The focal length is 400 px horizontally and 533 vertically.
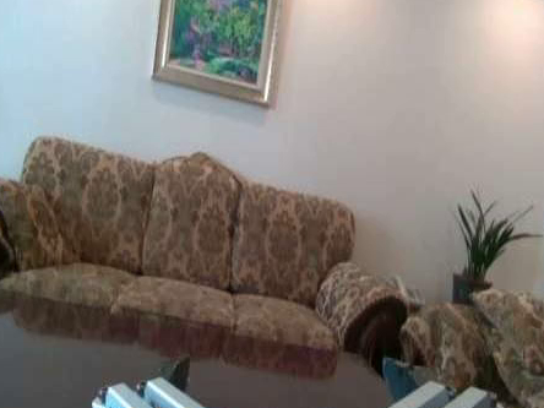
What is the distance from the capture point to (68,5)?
2.634m

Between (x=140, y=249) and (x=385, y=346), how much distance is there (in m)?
1.458

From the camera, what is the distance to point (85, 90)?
265.3 centimetres

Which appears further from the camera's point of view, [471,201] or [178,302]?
[471,201]

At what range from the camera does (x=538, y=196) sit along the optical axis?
10.158ft

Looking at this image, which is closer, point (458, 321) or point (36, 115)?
point (458, 321)

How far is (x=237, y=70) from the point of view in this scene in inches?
109.49

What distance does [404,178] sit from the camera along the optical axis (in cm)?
295.0

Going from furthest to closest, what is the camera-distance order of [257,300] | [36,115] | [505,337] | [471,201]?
[471,201], [36,115], [257,300], [505,337]

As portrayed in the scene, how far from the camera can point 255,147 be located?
2809mm

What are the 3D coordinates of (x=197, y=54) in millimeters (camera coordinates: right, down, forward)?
(-505, -758, 2742)

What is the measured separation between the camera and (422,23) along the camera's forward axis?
296.6 cm

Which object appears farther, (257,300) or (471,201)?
(471,201)

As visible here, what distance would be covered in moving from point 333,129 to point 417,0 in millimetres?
931

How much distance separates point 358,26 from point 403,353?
1789 mm

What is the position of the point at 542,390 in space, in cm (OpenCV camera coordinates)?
(96.9, 50.2, 141.4)

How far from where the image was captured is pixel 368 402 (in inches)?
46.38

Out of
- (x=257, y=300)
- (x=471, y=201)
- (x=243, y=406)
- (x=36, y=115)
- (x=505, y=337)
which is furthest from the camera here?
(x=471, y=201)

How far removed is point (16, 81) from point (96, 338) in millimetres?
2024

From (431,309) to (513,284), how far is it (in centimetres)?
165.3

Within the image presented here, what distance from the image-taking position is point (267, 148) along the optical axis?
9.248 ft

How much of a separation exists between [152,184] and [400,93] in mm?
1805

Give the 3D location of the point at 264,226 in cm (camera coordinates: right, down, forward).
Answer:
(-5.1, 10.4, 248.5)
